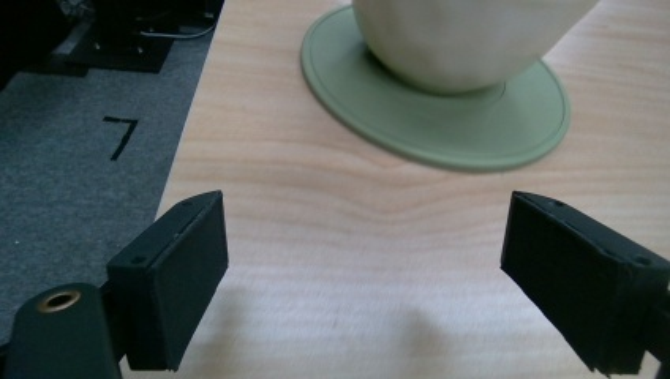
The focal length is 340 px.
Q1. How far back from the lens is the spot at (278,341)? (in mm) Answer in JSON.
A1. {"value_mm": 106}

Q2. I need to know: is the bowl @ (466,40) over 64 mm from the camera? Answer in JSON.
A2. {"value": true}

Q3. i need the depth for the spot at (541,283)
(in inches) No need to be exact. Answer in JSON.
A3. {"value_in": 3}

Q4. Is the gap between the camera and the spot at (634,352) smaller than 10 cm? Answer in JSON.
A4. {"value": true}

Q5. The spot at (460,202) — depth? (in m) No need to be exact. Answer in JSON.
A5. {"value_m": 0.15}

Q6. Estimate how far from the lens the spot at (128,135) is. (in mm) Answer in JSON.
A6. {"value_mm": 946}

